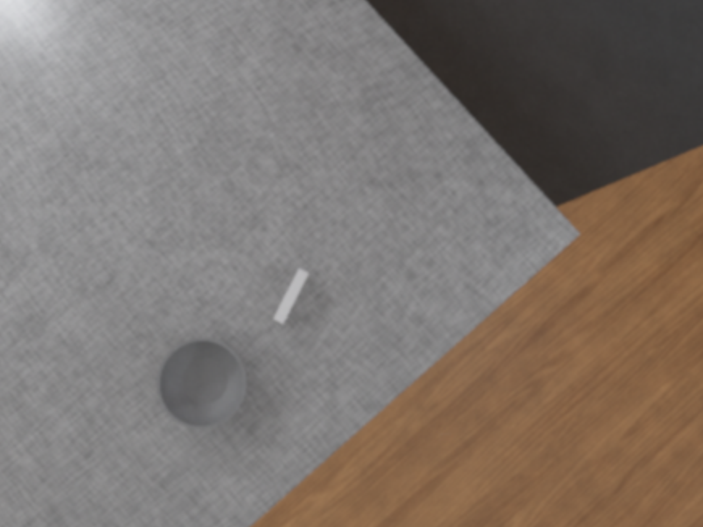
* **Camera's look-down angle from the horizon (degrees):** 82°
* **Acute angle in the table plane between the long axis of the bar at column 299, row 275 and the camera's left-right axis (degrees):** 64°
